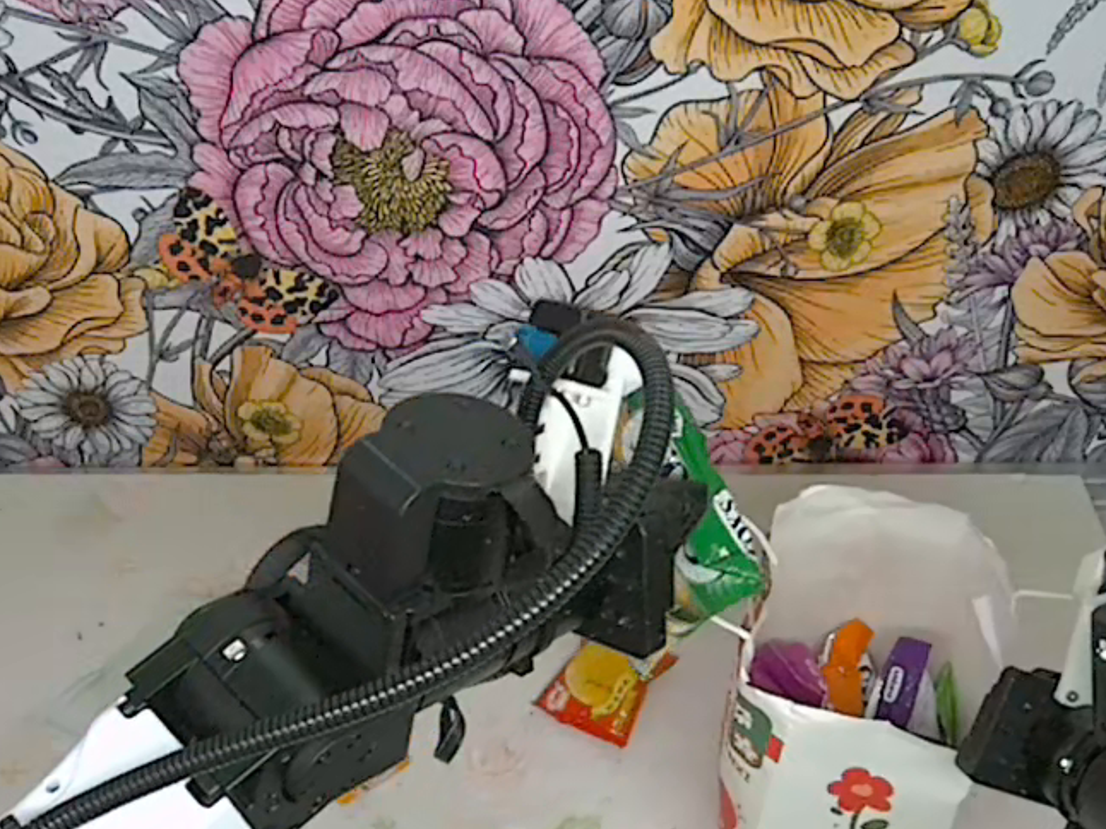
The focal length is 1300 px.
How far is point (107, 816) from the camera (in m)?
0.433
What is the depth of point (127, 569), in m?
1.154
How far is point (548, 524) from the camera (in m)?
0.551
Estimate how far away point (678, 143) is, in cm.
101.3
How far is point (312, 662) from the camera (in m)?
0.485
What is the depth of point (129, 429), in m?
1.228
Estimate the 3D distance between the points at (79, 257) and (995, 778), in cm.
81.2
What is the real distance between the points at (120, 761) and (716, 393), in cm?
86.3
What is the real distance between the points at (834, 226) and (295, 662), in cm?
76.4
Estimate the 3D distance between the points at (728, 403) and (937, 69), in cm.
34.5
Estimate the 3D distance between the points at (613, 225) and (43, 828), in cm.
78.4
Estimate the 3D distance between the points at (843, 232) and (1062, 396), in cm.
30.7
